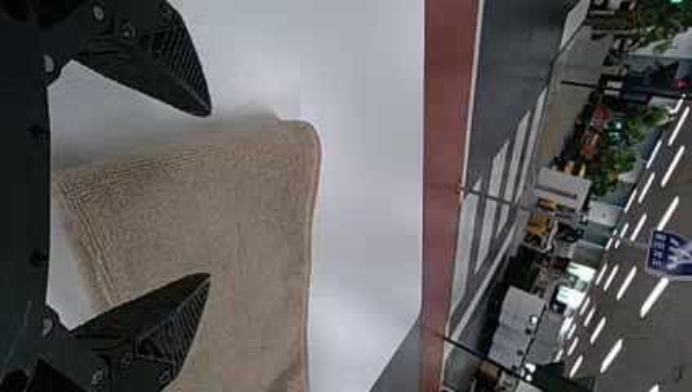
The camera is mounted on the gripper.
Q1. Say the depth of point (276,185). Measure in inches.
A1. 12.8in

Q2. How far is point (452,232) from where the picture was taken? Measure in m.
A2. 3.818m

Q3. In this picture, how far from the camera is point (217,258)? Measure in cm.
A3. 29.6cm

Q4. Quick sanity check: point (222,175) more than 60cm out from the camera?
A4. No

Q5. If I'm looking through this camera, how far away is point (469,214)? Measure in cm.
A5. 403.9cm

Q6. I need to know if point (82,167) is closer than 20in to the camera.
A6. Yes

